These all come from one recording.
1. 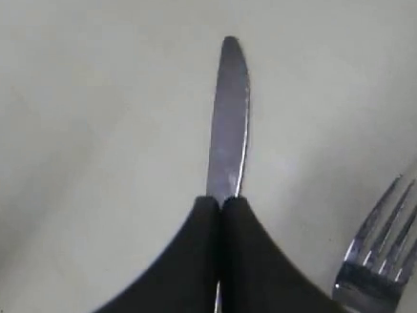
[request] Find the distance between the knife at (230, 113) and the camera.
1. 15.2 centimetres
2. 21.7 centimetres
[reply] 2
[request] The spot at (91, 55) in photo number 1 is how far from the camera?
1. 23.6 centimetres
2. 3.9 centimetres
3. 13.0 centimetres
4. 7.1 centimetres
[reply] 1
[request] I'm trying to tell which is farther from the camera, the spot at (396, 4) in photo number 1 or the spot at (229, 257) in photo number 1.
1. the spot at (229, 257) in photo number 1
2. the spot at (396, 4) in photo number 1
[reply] 2
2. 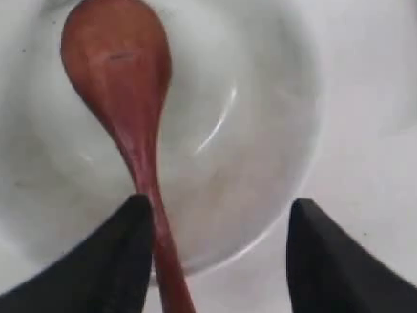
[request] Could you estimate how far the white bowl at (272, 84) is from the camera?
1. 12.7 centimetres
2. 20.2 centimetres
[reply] 2
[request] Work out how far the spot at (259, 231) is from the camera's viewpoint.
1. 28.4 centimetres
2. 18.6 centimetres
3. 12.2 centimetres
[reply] 2
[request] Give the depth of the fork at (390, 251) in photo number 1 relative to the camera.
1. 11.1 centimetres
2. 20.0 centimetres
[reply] 2
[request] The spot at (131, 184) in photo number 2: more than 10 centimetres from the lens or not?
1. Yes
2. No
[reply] 1
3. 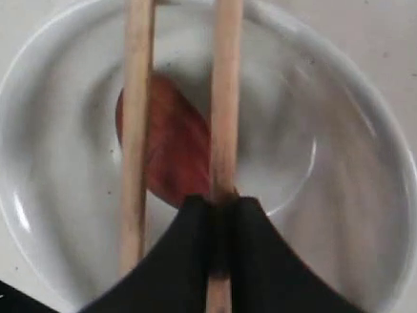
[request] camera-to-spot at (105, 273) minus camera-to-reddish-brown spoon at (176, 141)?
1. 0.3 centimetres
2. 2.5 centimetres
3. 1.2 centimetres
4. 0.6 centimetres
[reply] 2
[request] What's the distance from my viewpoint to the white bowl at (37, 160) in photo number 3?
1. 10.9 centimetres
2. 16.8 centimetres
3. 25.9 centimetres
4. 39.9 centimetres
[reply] 2
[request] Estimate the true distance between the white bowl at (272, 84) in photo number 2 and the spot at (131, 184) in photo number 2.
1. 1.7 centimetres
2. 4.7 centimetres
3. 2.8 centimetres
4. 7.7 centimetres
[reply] 4
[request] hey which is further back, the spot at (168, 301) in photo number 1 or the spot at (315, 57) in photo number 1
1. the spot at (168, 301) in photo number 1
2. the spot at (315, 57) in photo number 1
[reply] 2
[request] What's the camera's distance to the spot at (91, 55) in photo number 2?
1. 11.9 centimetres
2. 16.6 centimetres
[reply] 2
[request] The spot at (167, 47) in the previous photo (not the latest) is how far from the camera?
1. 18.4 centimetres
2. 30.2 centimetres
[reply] 1
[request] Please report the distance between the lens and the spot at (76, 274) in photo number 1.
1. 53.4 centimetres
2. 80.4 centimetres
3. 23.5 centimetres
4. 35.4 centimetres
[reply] 3
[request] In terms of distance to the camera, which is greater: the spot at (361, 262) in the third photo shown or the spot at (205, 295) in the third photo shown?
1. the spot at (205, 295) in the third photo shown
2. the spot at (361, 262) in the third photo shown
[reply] 2
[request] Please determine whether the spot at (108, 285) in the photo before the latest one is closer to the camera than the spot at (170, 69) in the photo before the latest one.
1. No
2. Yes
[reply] 2
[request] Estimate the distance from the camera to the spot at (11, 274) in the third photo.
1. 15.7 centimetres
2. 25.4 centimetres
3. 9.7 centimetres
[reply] 2
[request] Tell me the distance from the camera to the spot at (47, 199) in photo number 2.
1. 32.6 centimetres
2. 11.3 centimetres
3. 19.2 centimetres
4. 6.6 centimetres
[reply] 3
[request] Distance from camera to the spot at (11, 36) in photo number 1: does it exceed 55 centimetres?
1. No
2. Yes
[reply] 1
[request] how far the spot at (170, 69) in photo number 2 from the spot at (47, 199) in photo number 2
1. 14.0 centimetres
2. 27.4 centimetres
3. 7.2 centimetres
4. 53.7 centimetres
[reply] 3
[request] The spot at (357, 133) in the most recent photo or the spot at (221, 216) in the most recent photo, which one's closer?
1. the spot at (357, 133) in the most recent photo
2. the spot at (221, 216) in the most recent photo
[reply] 2
